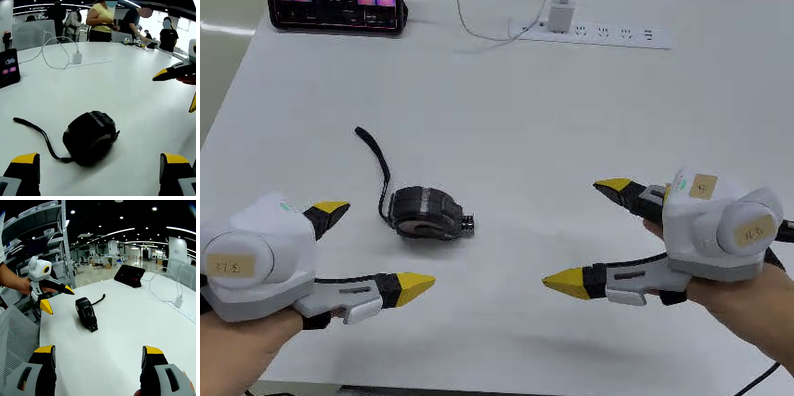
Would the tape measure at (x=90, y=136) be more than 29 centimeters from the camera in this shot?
No.

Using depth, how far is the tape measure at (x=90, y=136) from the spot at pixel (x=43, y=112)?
18.3 centimeters.

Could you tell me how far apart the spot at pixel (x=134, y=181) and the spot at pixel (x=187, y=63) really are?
29.3 centimeters.

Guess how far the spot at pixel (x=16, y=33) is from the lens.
74.5 centimeters.

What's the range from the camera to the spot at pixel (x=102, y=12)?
121.8 centimeters.

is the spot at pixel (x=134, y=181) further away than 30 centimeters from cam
No.

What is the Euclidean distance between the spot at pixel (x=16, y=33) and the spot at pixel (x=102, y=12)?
107.3 centimeters.

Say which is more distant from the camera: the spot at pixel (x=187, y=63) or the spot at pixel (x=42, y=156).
The spot at pixel (x=187, y=63).

